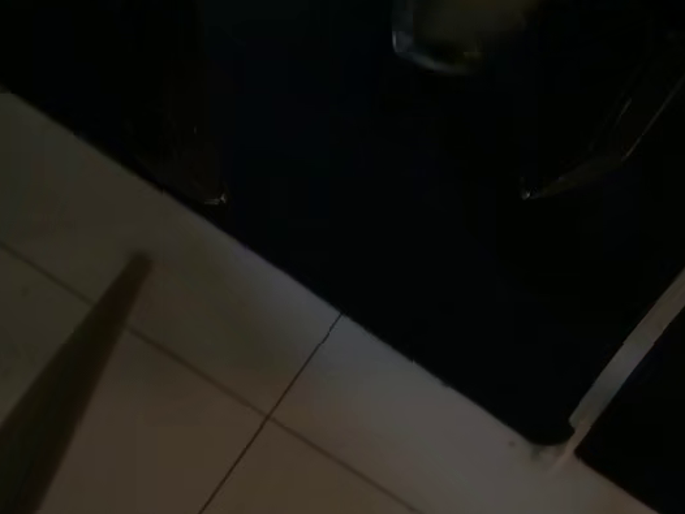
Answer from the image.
(1) Depth reading at pixel (304, 448), in cm? Just the number.
Solution: 71.0
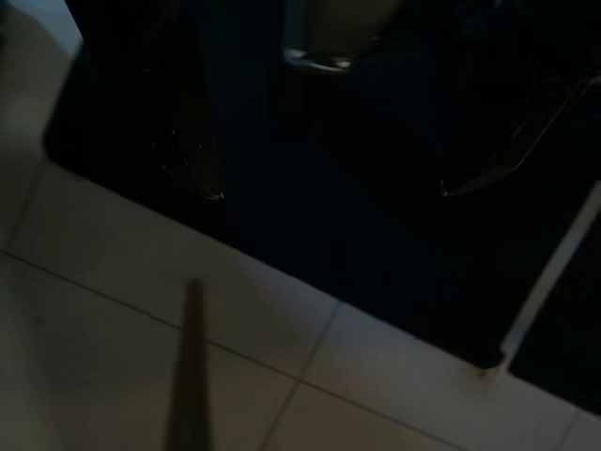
(2) Depth reading at pixel (292, 115), in cm? Just the number.
Solution: 63.5
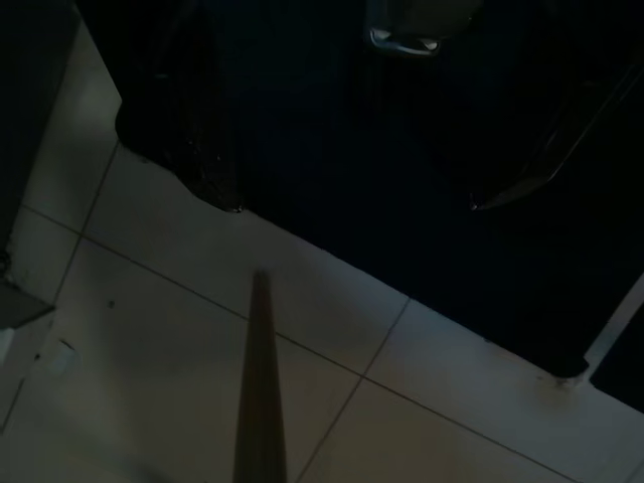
(3) Depth reading at pixel (515, 372), in cm? Just the number.
Solution: 73.1
